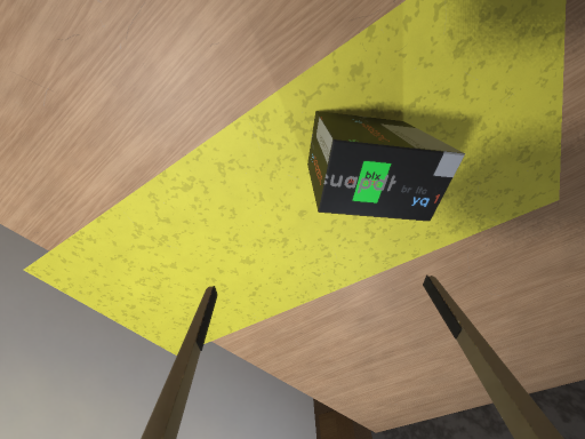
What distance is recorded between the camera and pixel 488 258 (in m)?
0.283

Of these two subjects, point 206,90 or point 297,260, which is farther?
point 297,260

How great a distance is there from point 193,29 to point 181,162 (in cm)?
9.6

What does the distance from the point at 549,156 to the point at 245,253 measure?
0.986 feet

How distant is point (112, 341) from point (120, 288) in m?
0.218

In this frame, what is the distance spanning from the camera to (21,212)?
22.9cm

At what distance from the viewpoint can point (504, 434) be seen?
19.48 inches

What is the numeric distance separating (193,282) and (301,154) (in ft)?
0.661

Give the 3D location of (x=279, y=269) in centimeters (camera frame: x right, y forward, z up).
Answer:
(-1.5, 28.2, -5.8)

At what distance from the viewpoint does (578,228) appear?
0.857ft

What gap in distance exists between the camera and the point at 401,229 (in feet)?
0.834

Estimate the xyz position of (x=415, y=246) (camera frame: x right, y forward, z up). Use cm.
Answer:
(13.7, 26.8, -3.0)

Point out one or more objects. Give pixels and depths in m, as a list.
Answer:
- box (378, 167): 0.129 m

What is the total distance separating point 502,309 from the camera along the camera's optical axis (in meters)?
0.340

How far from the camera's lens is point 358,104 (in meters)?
0.185

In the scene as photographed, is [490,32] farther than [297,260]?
No

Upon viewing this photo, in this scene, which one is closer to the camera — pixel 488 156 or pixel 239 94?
pixel 239 94

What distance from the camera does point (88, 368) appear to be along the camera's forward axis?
38.1 centimetres
